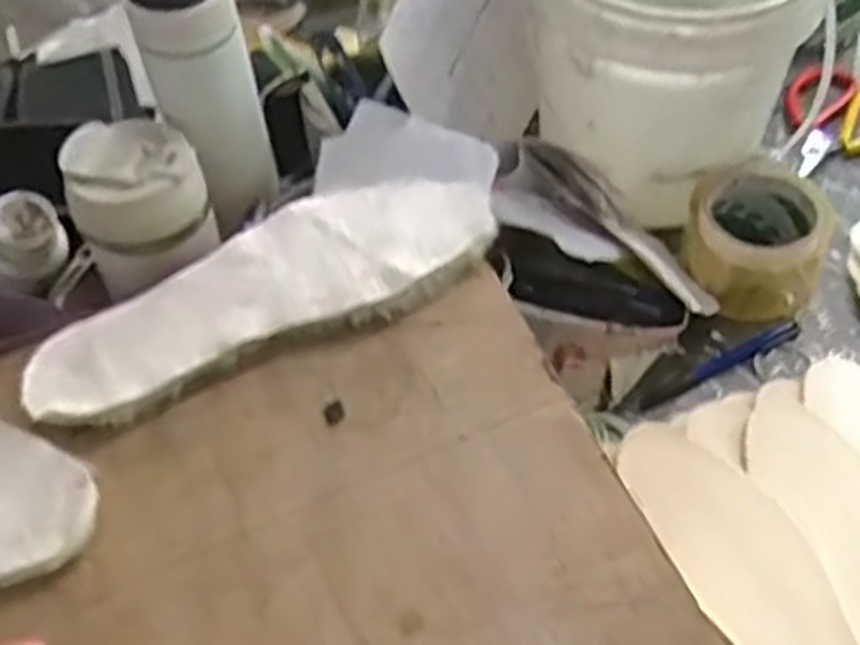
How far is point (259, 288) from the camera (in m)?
0.579
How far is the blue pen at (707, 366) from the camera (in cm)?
73.0
